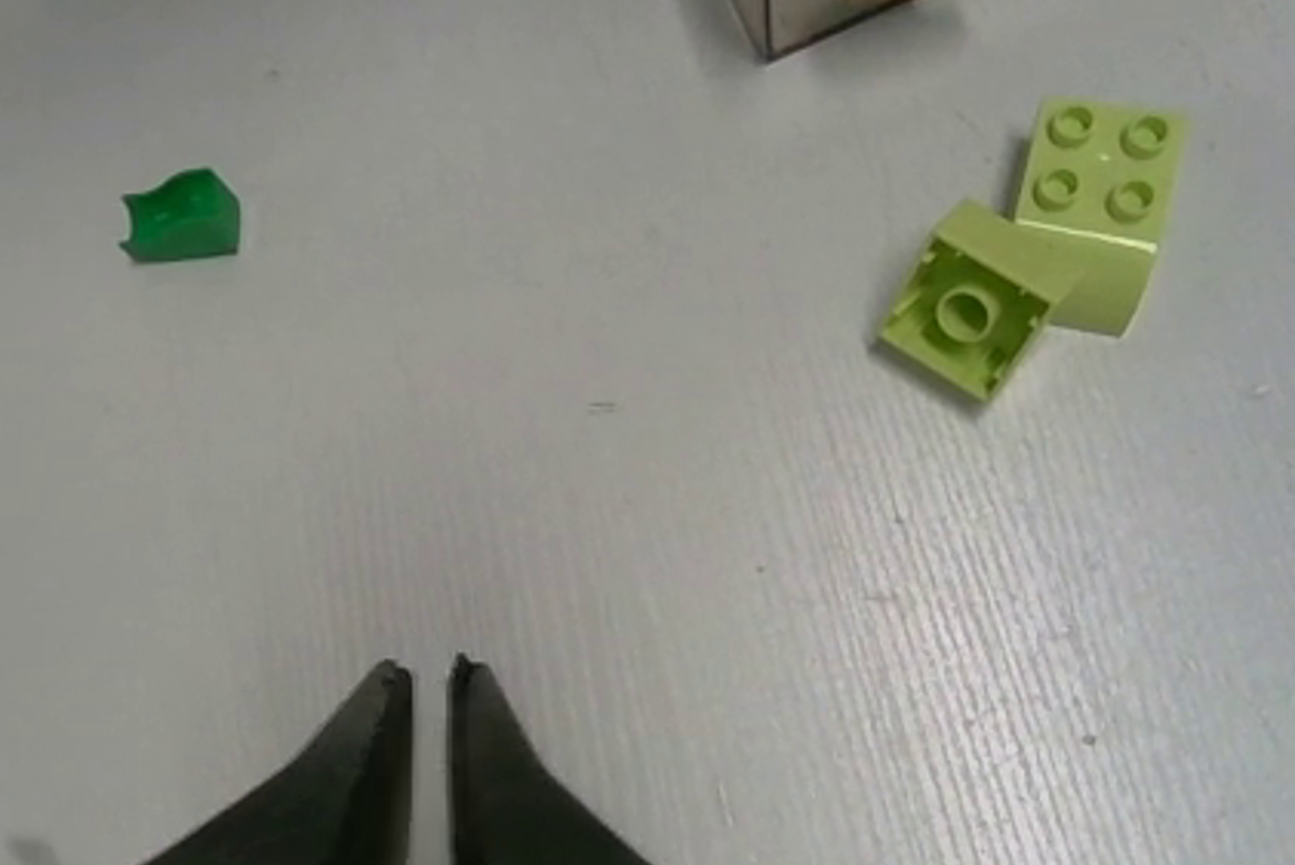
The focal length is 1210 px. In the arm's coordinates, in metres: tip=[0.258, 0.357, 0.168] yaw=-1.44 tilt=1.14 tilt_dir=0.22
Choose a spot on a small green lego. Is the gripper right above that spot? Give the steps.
Small green lego: at (979, 300)
Spot straight below the gripper: (581, 770)
Gap right in the picture ≈ 0.096 m
Gap up in the picture ≈ 0.104 m
Picture right, in the arm's axes = (cos(yaw), sin(yaw)) = (cos(-1.44), sin(-1.44)) = (0.130, -0.991)
Picture up, in the arm's axes = (-sin(yaw), cos(yaw)) = (0.991, 0.130)
Move = gap right × picture right + gap up × picture up = 0.096 × (0.130, -0.991) + 0.104 × (0.991, 0.130) = (0.116, -0.082) m
Target = tip + move = (0.258, 0.357) + (0.116, -0.082) = (0.374, 0.275) m
Length of the move = √(0.116² + (-0.082)²) = 0.142 m
Lined up (within 0.02 m)? 0.142 ≥ 0.02, so no
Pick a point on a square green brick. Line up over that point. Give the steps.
Square green brick: at (1102, 167)
Spot straight below the gripper: (581, 770)
Gap right in the picture ≈ 0.127 m
Gap up in the picture ≈ 0.134 m
Picture right, in the arm's axes = (cos(yaw), sin(yaw)) = (cos(-1.44), sin(-1.44)) = (0.130, -0.991)
Picture up, in the arm's axes = (-sin(yaw), cos(yaw)) = (0.991, 0.130)
Move = gap right × picture right + gap up × picture up = 0.127 × (0.130, -0.991) + 0.134 × (0.991, 0.130) = (0.149, -0.108) m
Target = tip + move = (0.258, 0.357) + (0.149, -0.108) = (0.407, 0.249) m
Length of the move = √(0.149² + (-0.108)²) = 0.184 m
Lined up before moving (within 0.02 m)? 0.184 ≥ 0.02, so no
